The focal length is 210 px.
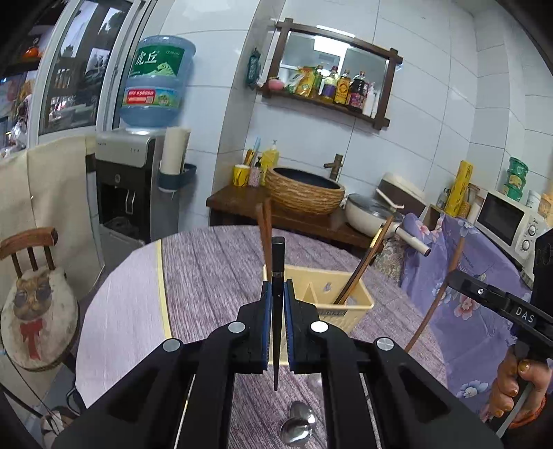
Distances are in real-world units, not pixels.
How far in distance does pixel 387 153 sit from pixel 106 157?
142.3 cm

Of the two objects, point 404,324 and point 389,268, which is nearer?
point 404,324

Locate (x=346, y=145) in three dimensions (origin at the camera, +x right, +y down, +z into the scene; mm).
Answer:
(399, -501, 1106)

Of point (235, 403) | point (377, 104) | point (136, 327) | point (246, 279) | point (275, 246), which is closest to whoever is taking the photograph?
point (275, 246)

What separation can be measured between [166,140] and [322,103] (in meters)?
0.806

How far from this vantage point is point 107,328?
0.239 meters

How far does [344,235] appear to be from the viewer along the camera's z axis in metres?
0.839

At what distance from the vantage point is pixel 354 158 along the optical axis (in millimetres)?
1130

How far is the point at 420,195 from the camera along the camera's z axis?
977mm

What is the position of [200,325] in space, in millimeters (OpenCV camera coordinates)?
(-131, 160, 322)

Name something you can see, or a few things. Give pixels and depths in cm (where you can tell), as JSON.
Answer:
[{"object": "black chopstick", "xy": [277, 263], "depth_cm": 11.9}, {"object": "yellow utensil holder", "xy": [349, 304]}, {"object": "cat cushion", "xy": [38, 304]}, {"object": "water dispenser", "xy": [128, 187]}, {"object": "wooden counter", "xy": [311, 221], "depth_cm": 86.8}]

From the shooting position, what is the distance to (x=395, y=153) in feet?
3.536

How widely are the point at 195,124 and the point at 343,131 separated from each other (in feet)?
2.609

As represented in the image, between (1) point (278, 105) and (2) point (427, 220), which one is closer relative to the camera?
(1) point (278, 105)

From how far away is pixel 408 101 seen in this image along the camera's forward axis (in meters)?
0.921

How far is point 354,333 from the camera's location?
0.379 metres

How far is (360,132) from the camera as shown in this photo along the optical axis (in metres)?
1.062

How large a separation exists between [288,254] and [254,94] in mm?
948
